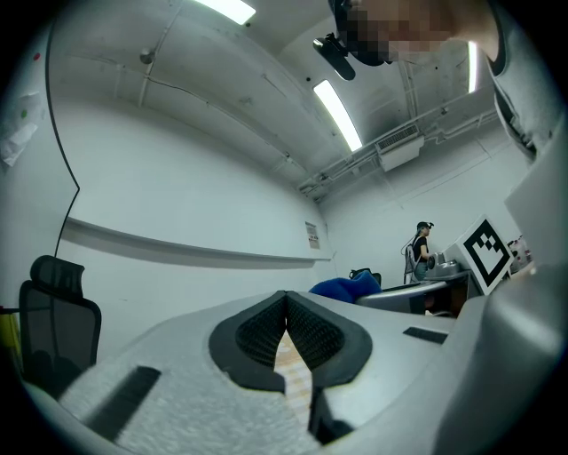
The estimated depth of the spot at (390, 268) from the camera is 2.09 meters.
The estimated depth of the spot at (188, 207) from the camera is 1.11 meters.
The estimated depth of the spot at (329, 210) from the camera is 3.25 meters.
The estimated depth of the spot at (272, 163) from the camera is 2.31 meters.
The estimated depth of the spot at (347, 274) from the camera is 2.62 meters.
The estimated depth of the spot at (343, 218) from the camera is 2.97 meters.
